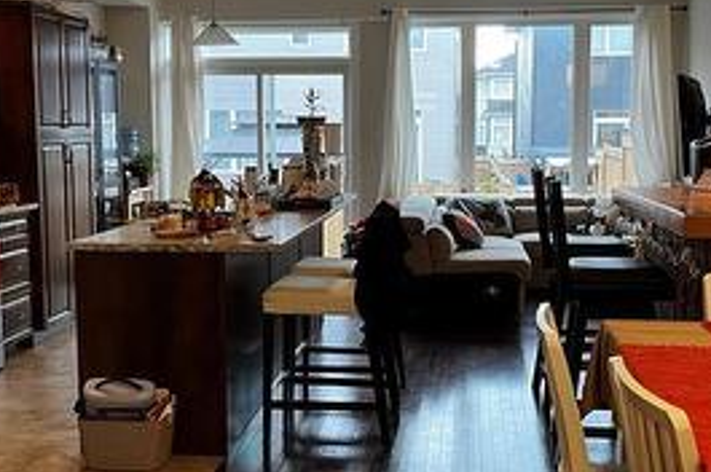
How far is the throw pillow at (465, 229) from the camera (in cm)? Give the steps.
Opposite edges: (451, 209), (475, 249)
Actual size ≈ 32.4 cm
Size in the image = √((475 − 451)² + (249 − 209)²) = 47 px
Focal length ≈ 1000 px
Depth = focal length × actual size / size in the image = 1000 × 32.4 / 47 = 689.4 cm
